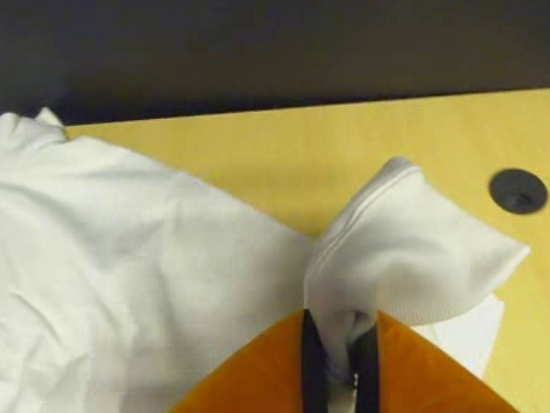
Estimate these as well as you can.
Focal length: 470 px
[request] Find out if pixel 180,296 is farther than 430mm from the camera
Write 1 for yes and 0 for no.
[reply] 0
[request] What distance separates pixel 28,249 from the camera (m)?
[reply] 0.341
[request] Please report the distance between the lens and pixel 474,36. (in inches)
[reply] 13.1
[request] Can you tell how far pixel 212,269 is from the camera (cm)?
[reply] 32.4
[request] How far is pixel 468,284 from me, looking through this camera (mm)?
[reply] 157
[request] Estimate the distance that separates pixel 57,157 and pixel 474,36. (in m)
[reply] 0.399
